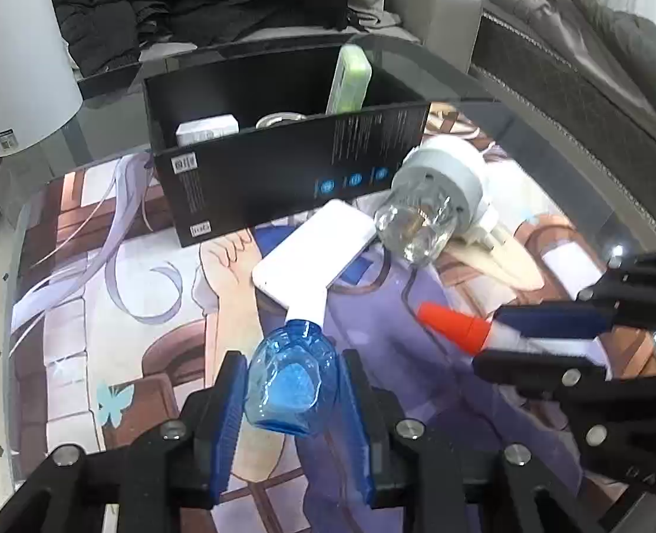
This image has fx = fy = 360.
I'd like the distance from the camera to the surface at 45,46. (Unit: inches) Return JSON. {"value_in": 9.6}
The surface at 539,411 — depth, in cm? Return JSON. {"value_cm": 16.8}
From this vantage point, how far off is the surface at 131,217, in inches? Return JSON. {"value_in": 8.9}
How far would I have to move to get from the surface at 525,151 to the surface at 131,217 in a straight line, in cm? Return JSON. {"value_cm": 37.9}
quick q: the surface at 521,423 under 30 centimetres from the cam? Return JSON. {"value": true}
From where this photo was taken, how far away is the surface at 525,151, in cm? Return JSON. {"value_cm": 33.5}
